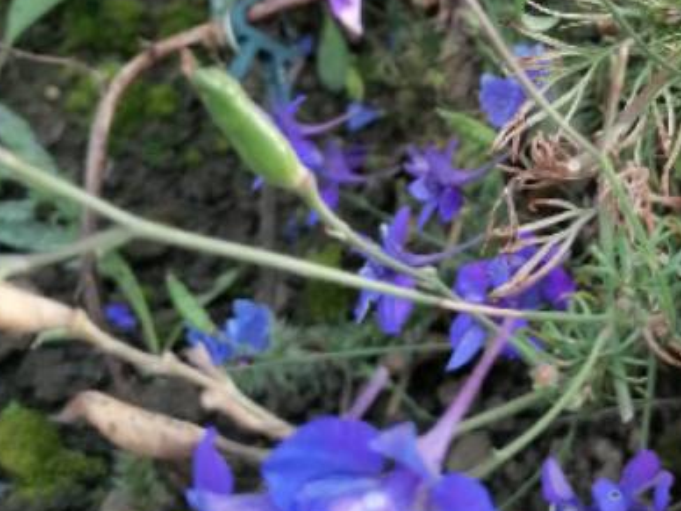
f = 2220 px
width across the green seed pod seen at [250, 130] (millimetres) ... 5
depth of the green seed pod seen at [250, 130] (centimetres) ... 25.0
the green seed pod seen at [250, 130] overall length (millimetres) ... 18
